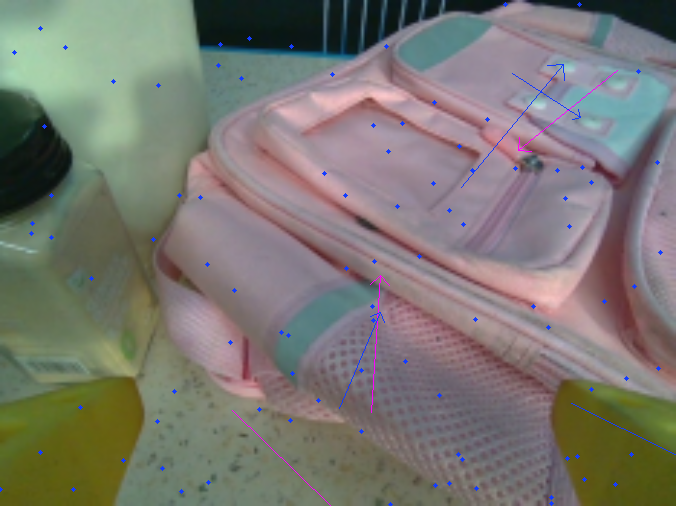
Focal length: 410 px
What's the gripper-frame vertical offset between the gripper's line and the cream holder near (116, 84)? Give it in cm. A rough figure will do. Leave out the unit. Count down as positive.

-6

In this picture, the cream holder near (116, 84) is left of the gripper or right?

left

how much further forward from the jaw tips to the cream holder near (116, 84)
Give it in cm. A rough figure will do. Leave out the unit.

9

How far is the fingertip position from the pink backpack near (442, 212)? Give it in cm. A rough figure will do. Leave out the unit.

11

